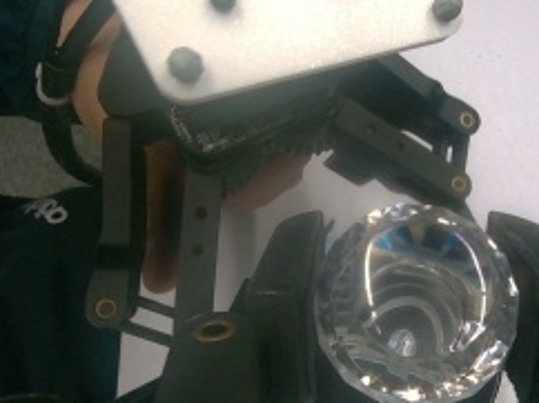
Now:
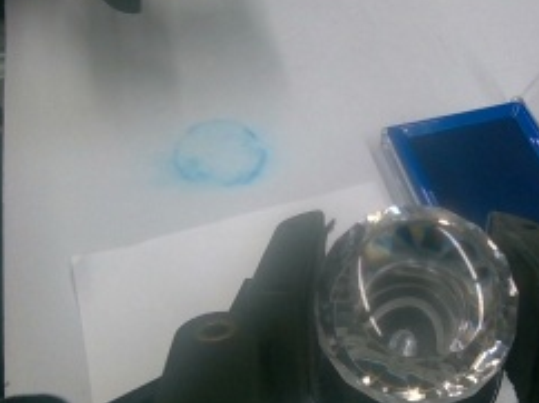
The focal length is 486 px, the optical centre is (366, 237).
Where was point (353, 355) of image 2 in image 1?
moved
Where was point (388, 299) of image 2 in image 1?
moved
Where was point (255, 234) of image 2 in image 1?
hidden
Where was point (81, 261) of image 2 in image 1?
hidden
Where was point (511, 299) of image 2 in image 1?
on the gripper
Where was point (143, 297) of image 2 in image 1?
out of view
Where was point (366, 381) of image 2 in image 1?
moved
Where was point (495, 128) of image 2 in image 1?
out of view
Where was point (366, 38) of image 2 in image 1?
[502, 158]
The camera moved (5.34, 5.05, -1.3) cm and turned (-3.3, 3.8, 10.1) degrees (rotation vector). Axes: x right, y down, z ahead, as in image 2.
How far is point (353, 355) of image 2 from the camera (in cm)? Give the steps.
In image 1: it moved, so can't triangulate
Depth by eye: about 7.8 cm
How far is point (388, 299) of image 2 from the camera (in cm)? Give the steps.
In image 1: it moved, so can't triangulate
Depth by eye: about 8.7 cm
